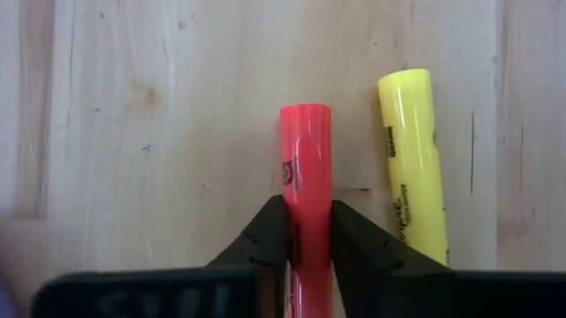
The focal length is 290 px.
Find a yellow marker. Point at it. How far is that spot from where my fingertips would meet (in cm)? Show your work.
Where the fingertips would meet: at (312, 211), depth ≈ 11.0 cm
Yellow marker: at (414, 168), depth ≈ 10.2 cm
Forward = object depth - fingertip depth = 10.2 - 11.0 = -0.8 cm
Right of the fingertips ≈ 3.6 cm
Down from the fingertips ≈ -1.7 cm
Distance = sqrt(forward^2 + right^2 + down^2) = sqrt((-0.8)^2 + 3.6^2 + (-1.7)^2) = 4.1 cm
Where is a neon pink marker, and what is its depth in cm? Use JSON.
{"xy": [304, 168], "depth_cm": 9.2}
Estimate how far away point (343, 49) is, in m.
0.114
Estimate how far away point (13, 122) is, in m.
0.100
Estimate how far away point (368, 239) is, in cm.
7.2
